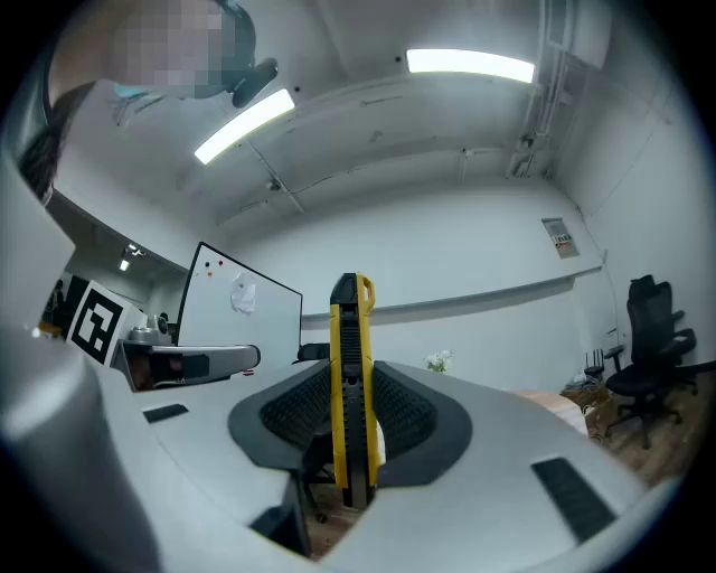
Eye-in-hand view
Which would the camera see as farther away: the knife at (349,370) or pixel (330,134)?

pixel (330,134)

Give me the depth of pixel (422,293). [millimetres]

~1542 mm

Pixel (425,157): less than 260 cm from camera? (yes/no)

yes

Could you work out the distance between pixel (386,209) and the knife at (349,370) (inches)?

~85.9 in

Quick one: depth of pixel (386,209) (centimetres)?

~201.5 cm

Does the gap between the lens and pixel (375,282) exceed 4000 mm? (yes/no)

no

